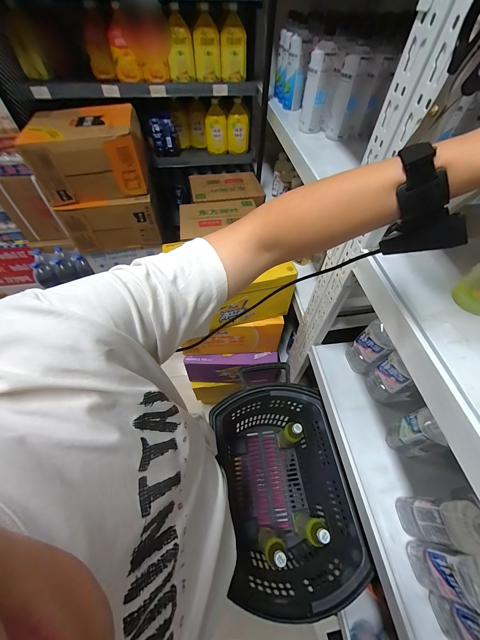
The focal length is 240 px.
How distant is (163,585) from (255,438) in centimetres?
85.3

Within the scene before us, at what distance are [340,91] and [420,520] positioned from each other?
103.4 cm

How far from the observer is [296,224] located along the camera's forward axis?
9.79 inches

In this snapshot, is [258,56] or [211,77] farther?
[258,56]

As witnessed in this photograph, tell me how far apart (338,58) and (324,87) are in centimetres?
6.3

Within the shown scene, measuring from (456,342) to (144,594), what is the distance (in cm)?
44.0

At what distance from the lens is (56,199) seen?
88.4 centimetres

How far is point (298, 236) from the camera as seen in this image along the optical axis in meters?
0.259

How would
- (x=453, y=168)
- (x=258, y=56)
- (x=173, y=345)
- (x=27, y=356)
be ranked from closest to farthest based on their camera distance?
(x=27, y=356), (x=453, y=168), (x=173, y=345), (x=258, y=56)

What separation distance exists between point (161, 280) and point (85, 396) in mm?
115

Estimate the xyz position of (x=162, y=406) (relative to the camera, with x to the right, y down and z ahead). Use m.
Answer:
(-0.081, 0.091, 0.257)

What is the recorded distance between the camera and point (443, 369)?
32.0 cm

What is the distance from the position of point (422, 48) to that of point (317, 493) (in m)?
1.120

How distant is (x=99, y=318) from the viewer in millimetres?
203

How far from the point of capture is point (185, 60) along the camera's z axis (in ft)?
3.279

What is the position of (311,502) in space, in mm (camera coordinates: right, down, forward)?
(257, 653, 876)

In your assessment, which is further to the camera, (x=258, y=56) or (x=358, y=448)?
(x=258, y=56)

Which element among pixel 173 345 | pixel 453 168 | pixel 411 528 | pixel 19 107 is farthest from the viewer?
pixel 19 107

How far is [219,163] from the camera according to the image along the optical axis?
1208 millimetres

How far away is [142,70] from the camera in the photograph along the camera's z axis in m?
0.924

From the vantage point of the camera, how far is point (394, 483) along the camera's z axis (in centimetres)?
54.6

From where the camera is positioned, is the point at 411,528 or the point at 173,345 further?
the point at 411,528

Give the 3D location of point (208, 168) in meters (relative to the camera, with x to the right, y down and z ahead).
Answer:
(-0.155, -0.741, 1.201)
